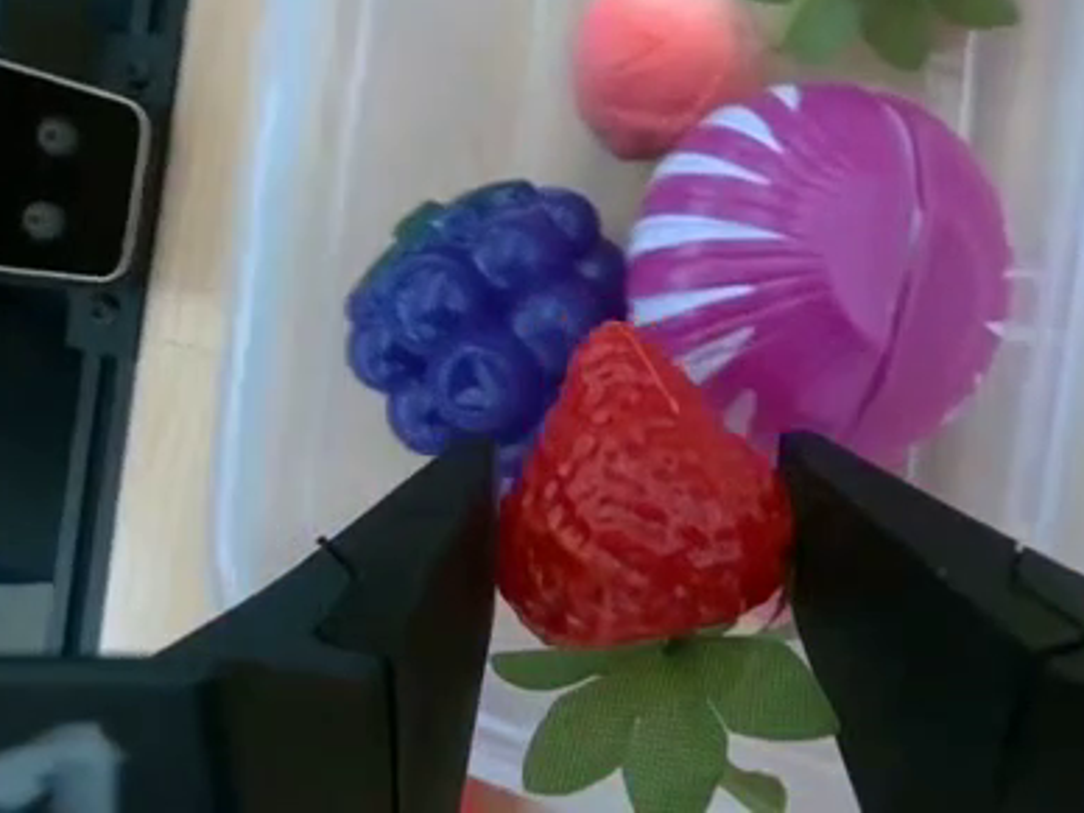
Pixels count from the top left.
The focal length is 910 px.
Measured across, the red strawberry at (646, 515) comes to 29 millimeters.
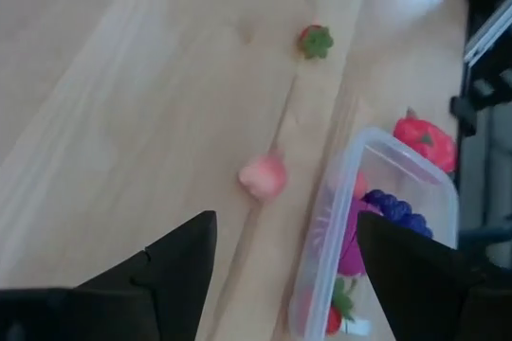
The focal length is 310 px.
Measured across, the small strawberry at (317, 42) comes to 32 millimeters.
